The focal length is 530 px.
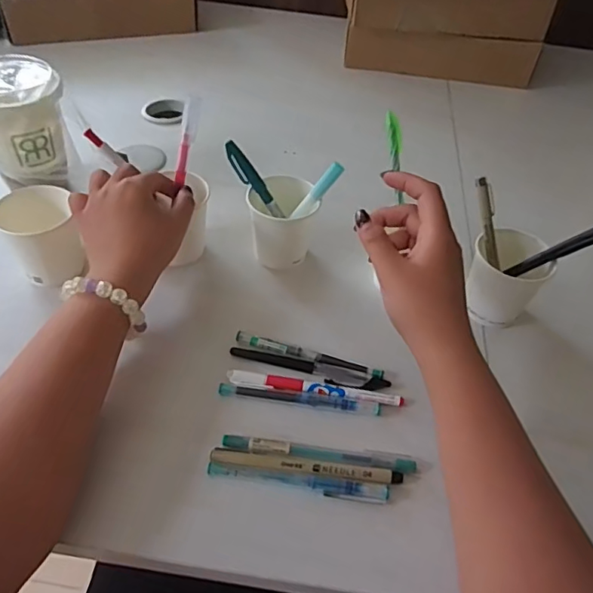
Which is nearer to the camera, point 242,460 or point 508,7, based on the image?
point 242,460

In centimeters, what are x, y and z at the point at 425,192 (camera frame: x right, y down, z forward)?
(9.2, -7.3, 37.7)

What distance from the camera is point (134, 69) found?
0.788m

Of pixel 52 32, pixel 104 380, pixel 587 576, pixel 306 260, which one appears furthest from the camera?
pixel 52 32

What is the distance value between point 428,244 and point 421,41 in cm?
59.1

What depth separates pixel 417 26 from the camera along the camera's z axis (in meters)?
0.805

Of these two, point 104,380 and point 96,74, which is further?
point 96,74

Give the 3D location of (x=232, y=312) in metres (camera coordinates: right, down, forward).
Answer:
(-0.059, 0.015, 0.491)

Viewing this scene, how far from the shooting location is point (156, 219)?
427 mm

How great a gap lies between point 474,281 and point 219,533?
309 millimetres

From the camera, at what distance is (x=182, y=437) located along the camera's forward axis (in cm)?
40.2

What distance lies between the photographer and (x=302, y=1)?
3.376 ft

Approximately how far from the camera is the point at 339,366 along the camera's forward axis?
1.491 feet

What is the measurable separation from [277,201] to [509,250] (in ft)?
0.734

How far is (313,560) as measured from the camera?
0.367m

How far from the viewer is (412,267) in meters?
0.365

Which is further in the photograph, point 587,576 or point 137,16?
point 137,16

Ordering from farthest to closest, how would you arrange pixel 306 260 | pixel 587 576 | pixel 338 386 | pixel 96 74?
pixel 96 74
pixel 306 260
pixel 338 386
pixel 587 576

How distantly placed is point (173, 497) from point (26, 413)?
0.372 feet

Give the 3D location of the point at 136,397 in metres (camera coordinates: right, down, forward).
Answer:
(-0.126, 0.079, 0.420)

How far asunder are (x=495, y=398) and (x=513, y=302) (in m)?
0.171

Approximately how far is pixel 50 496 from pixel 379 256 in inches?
10.41

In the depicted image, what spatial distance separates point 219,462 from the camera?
1.260 feet
